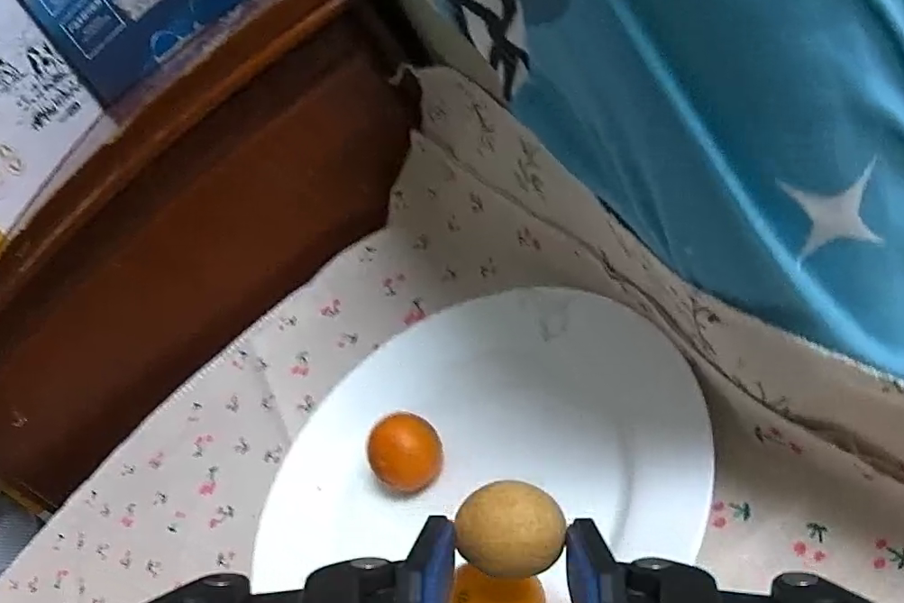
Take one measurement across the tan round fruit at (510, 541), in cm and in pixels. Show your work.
Real size ~ 2.2 cm
Opposite edges: (510, 480), (510, 578)
Size in pixels = 578 - 480 = 98 px
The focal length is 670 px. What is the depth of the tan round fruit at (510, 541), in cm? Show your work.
Depth = focal length * real size / size in pixels = 670 * 2.2 / 98 = 15.0 cm
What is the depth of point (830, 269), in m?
0.14
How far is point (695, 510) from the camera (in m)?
0.20
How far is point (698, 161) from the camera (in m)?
0.13
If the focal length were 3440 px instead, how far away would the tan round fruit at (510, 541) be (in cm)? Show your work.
Depth = focal length * real size / size in pixels = 3440 * 2.2 / 98 = 77.2 cm
